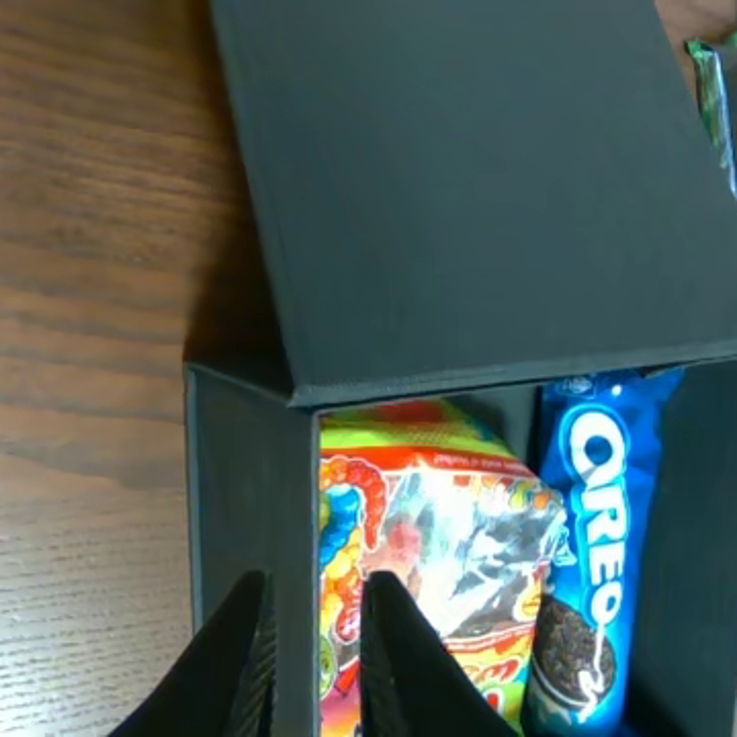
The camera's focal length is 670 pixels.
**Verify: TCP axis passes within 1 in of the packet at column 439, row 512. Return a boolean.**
false

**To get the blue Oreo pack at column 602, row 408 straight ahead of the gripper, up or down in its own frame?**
down

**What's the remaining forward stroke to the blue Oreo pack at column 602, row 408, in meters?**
0.159 m

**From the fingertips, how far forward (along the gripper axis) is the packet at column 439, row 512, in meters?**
0.112 m

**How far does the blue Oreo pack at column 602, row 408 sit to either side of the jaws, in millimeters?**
right by 115 mm

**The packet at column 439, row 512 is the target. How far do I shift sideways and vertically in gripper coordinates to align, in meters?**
right by 0.044 m; down by 0.072 m

